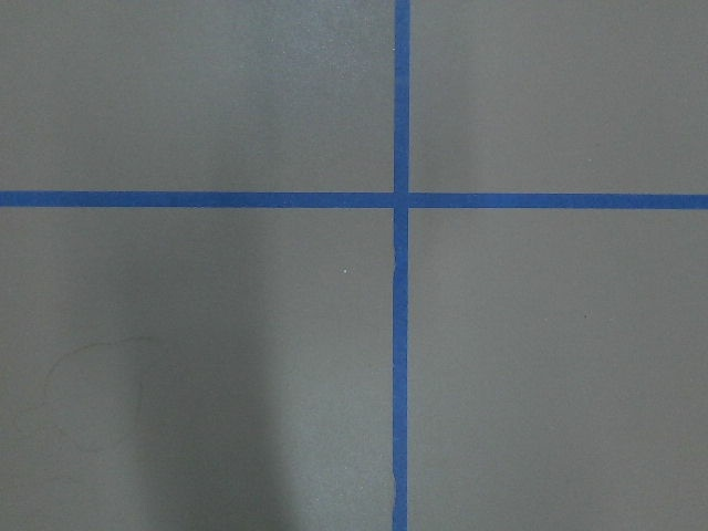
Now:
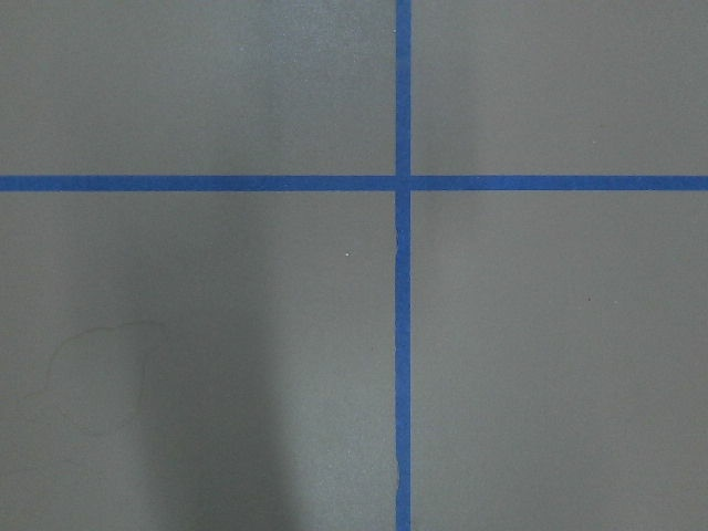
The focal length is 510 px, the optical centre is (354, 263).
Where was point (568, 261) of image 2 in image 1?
[564, 279]
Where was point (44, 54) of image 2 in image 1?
[43, 70]
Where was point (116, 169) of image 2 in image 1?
[114, 185]
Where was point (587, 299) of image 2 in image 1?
[583, 316]
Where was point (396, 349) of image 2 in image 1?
[394, 365]
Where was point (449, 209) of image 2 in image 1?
[447, 227]
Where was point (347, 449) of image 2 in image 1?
[345, 465]
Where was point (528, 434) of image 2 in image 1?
[524, 450]
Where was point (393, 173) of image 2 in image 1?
[391, 190]
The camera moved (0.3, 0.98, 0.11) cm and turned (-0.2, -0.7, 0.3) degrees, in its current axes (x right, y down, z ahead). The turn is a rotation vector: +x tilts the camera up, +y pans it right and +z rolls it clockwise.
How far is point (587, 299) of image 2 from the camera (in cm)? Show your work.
In image 1: (583, 316)
Lens distortion: small
With the camera's turn undone = (583, 316) rotated by (0.2, 0.7, -0.3) degrees = (591, 313)
Parallax in y = 313 − 299 = 14 px
Pixels from centre = 313 − 263 = 50 px
Depth = (focal length × move down − pixels from centre × move ahead) ÷ parallax = (510 × 0.98 − 50 × 0.11) ÷ 14 = (499.8 − 5.5) ÷ 14 = 494.3 ÷ 14 = 35.3 cm
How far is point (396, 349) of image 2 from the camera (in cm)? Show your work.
In image 1: (394, 365)
Lens distortion: small
With the camera's turn undone = (394, 365) rotated by (0.2, 0.7, -0.3) degrees = (401, 363)
Parallax in y = 363 − 349 = 14 px
Pixels from centre = 363 − 263 = 100 px
Depth = (focal length × move down − pixels from centre × move ahead) ÷ parallax = (510 × 0.98 − 100 × 0.11) ÷ 14 = (499.8 − 11) ÷ 14 = 488.8 ÷ 14 = 34.9 cm
